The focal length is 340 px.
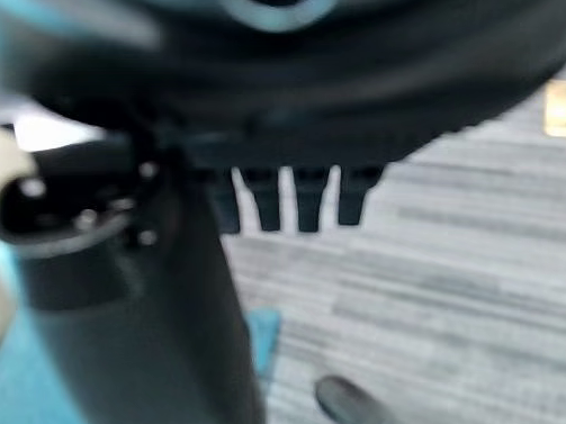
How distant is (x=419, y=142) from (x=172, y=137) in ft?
0.152

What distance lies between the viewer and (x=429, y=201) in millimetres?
637

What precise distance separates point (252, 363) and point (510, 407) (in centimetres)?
56.9

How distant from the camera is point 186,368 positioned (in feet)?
0.273

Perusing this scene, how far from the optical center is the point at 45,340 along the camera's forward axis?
7.5 cm

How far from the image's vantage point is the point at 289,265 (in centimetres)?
67.8

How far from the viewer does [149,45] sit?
0.049 meters

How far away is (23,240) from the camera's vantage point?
2.58 inches

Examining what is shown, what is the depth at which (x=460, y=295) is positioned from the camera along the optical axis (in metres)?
0.562

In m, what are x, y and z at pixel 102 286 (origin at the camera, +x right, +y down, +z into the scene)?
(-0.035, 0.014, 0.068)

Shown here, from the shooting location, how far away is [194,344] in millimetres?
83

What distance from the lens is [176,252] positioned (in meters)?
0.074

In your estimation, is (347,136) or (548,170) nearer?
(347,136)

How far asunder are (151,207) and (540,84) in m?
0.075

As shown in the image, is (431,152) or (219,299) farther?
(431,152)

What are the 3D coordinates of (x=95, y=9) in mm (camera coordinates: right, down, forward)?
(-23, -25, 46)

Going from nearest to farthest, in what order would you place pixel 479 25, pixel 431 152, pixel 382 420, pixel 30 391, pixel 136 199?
pixel 479 25 → pixel 136 199 → pixel 30 391 → pixel 382 420 → pixel 431 152

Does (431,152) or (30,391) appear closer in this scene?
(30,391)

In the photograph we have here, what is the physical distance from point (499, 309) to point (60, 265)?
0.633 m

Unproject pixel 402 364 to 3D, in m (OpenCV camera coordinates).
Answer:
(0.200, 0.257, 0.550)

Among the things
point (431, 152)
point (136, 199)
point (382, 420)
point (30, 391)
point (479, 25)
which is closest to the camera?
point (479, 25)

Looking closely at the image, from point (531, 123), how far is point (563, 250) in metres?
0.247

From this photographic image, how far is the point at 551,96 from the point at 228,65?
31.52 inches
